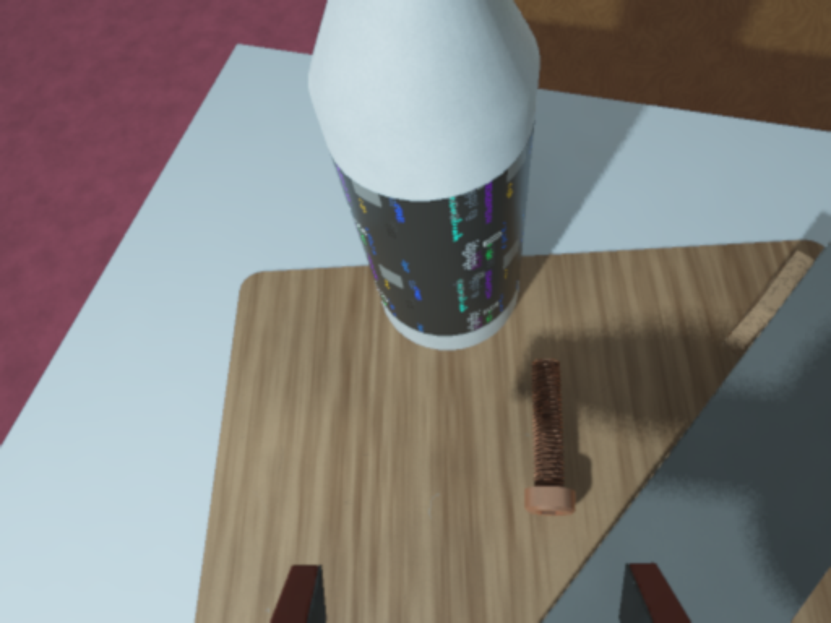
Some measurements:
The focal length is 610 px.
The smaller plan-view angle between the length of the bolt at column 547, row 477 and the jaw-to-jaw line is 86°.
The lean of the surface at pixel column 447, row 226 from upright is 0°.
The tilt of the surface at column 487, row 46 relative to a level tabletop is 63°.
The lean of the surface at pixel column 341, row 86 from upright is 27°.
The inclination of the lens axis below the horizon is 64°.
